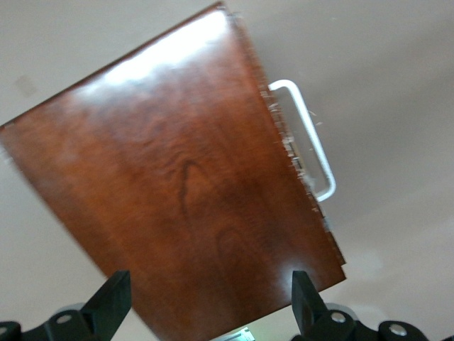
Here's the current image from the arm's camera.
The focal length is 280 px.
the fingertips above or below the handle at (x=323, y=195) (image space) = below
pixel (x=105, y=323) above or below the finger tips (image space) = below
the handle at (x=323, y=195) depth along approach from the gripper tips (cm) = 36.6
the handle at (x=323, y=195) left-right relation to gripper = right
